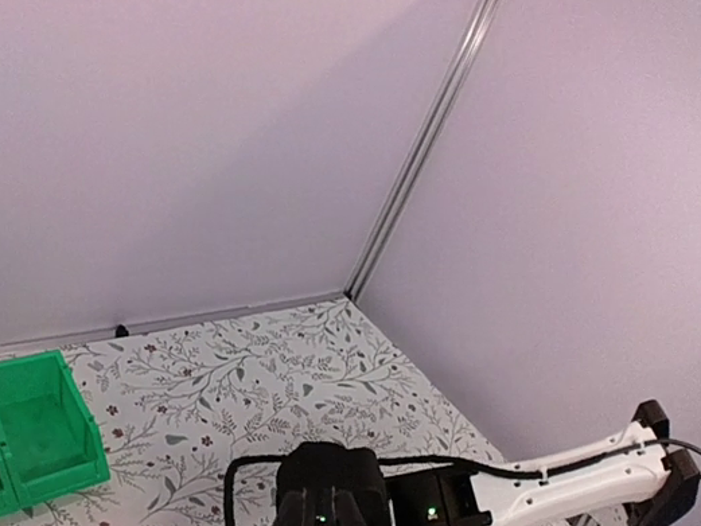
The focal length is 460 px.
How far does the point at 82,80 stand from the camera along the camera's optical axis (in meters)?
0.450

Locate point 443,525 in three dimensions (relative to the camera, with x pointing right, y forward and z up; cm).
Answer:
(7.3, 30.3, -19.7)

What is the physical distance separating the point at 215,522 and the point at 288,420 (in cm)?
22.1

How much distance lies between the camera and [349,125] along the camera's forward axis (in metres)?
0.790

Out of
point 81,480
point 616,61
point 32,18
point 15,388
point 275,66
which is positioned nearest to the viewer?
point 32,18

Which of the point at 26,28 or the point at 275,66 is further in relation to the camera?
the point at 275,66

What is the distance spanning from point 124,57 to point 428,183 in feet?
2.192

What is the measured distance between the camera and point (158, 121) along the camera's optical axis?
55.5 centimetres

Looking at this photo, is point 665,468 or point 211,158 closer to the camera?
point 665,468

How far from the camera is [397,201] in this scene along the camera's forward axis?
1.004m

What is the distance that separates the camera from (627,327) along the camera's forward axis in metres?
0.696

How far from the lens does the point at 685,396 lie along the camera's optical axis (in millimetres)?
622

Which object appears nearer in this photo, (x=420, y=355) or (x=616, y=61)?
(x=616, y=61)

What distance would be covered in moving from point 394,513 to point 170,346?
0.512 m

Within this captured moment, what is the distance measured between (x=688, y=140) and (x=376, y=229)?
67.9 centimetres

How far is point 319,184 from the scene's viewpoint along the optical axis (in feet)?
2.749

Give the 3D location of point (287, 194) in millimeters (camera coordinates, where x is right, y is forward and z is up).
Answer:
(-111, 798, 121)

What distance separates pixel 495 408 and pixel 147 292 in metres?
0.707

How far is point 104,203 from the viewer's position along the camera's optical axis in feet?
1.868

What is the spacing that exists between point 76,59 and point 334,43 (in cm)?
38.5

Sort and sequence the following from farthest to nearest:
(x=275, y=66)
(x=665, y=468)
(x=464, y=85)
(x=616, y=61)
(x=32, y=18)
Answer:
(x=464, y=85)
(x=616, y=61)
(x=275, y=66)
(x=32, y=18)
(x=665, y=468)

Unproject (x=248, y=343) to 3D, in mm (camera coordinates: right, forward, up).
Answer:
(-183, 801, -145)

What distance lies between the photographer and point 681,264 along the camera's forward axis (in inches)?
24.68
